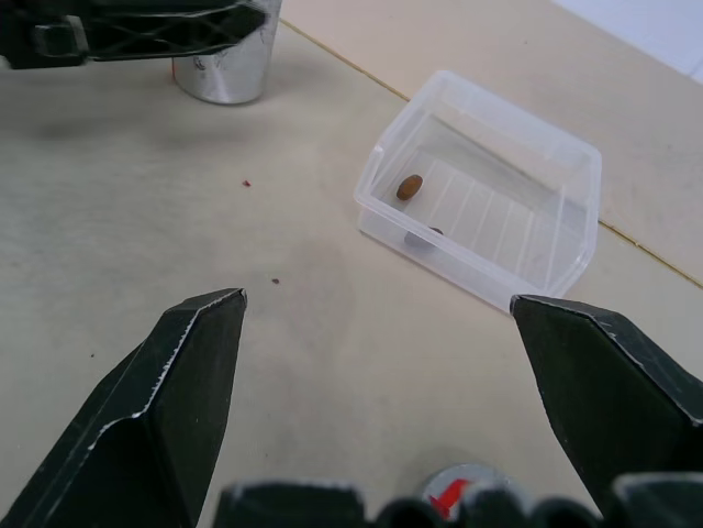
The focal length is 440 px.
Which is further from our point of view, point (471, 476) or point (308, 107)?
point (308, 107)

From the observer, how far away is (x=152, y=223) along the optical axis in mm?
177

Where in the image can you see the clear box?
(484,187)

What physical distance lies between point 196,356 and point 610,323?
0.228 ft

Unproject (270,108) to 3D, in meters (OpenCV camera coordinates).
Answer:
(-0.043, -0.089, 0.248)

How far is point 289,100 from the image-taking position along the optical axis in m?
0.257

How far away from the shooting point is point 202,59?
0.216m

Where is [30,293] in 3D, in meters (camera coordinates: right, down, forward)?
(-0.108, 0.010, 0.146)

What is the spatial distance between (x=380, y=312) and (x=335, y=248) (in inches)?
1.47

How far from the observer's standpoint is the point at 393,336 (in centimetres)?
17.7

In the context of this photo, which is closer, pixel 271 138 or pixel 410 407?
pixel 410 407

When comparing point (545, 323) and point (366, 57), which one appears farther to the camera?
point (366, 57)

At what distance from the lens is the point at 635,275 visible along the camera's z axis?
0.245 meters

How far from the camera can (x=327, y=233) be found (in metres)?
0.202

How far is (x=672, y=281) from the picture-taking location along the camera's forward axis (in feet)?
0.822

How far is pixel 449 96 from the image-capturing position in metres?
0.247

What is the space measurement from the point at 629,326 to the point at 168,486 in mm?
78

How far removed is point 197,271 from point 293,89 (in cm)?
14.8
